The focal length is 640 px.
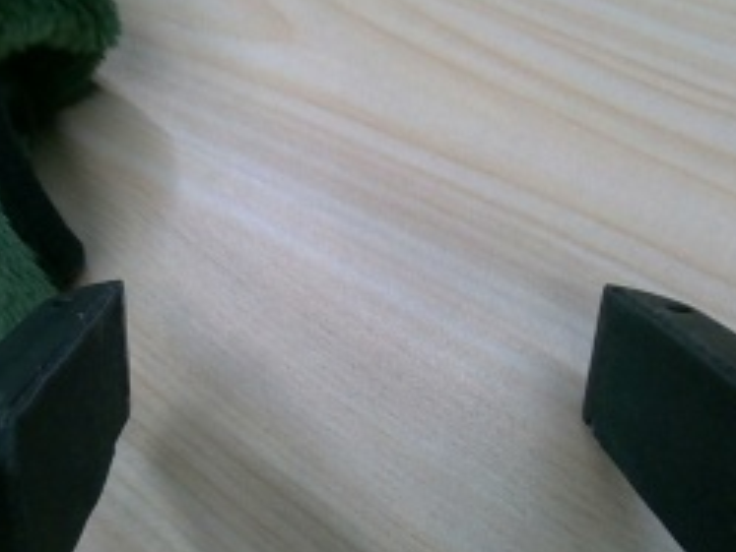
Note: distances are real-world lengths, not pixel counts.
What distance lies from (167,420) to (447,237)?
0.06 meters

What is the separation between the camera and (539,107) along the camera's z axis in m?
0.14

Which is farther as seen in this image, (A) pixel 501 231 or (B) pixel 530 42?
(B) pixel 530 42

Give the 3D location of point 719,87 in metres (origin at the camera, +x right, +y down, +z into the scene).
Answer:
(0.073, -0.040, 0.144)

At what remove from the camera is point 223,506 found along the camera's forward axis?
0.10m

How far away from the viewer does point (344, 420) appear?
0.360 feet

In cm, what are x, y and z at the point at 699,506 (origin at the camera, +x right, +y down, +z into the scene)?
(3.5, 2.5, 7.3)

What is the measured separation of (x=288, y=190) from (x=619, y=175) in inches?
2.60

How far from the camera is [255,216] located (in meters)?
0.13

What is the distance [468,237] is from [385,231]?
1.6 cm

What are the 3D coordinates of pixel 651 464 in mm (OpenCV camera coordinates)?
(34, 23, 81)

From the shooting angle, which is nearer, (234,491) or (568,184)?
(234,491)

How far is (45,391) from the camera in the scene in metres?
0.06

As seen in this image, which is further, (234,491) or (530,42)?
(530,42)

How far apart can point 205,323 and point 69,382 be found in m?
0.05

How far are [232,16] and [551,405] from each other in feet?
0.38

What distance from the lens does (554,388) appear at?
4.45 inches

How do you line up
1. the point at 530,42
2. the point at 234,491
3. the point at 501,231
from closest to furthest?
the point at 234,491 → the point at 501,231 → the point at 530,42

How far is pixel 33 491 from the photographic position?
60 millimetres

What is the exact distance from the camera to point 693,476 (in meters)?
0.07

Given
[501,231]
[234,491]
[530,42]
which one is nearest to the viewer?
[234,491]

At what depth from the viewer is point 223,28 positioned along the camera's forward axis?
0.506 ft

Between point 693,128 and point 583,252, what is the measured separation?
0.128 feet
